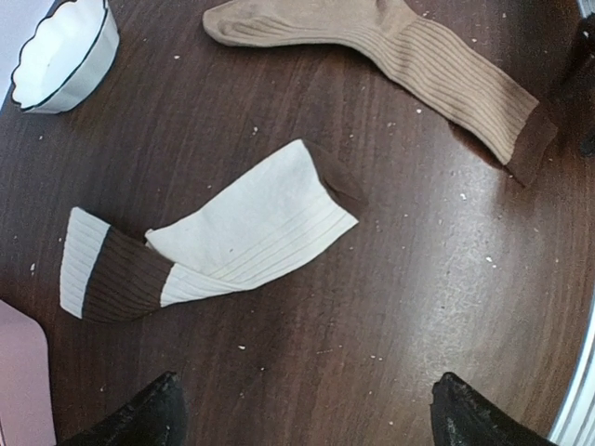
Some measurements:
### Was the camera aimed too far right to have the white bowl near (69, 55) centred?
Yes

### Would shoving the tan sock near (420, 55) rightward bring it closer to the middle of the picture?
No

